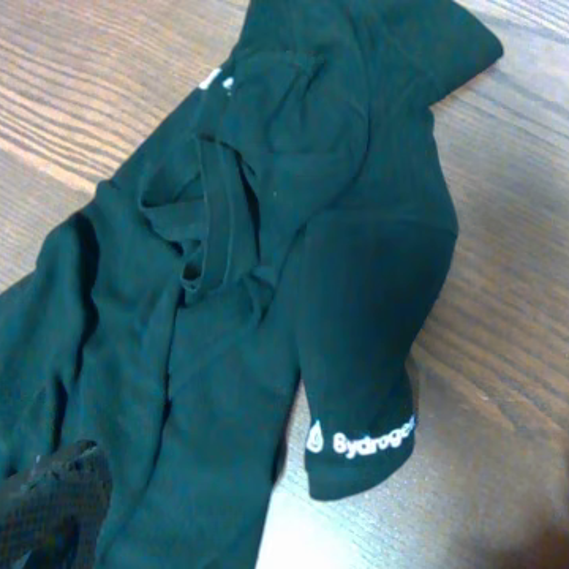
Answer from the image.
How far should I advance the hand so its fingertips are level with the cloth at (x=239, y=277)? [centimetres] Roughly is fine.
20 cm
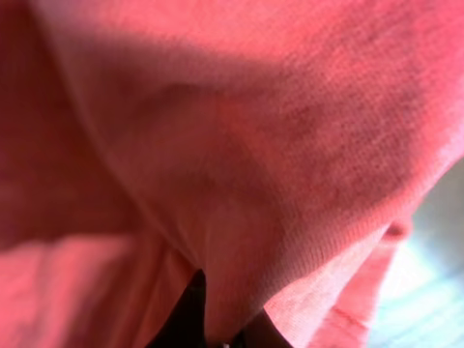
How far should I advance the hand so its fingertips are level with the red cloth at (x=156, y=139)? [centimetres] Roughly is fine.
3 cm
